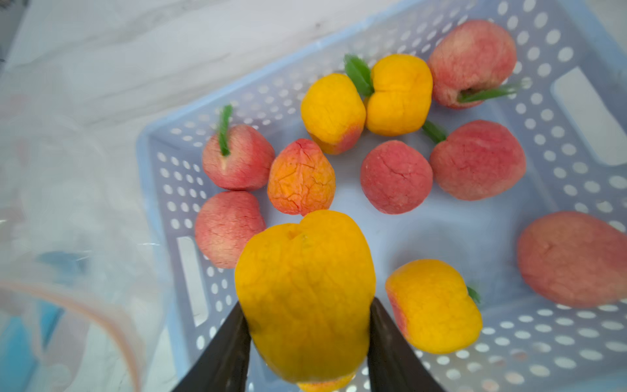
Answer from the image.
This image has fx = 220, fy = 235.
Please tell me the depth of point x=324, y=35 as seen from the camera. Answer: 25.8 centimetres.
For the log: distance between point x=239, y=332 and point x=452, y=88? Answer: 21.7 centimetres.
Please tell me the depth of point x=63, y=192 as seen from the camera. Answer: 28.8 centimetres.
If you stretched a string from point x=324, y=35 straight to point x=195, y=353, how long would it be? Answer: 31.3 centimetres.
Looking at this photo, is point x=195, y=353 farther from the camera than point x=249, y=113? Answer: No.
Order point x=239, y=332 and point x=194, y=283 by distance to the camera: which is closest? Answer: Point x=239, y=332.
